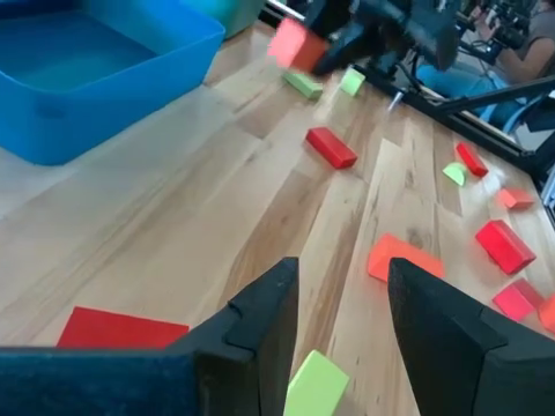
The along-axis distance from the fingertips to the blue tray seen at [65, 67] works out to 28.2 centimeters.
The in-plane displacement between the gripper axis and the blue tray seen at [65, 67] amounts to 25.0 centimeters to the left and 6.4 centimeters up.
